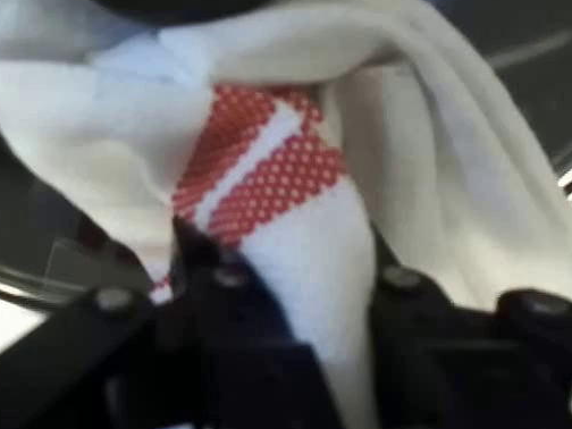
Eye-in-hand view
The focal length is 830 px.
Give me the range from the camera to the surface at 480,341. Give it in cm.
It's 11.6 centimeters away.

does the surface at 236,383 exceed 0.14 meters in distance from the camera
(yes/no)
no

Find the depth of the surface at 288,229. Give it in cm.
The surface at 288,229 sits about 13.3 centimeters away.

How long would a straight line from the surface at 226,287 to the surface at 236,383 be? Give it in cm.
3.0 centimeters

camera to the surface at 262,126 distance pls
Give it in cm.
Around 14.2 centimeters.

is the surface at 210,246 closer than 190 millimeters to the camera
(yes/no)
yes

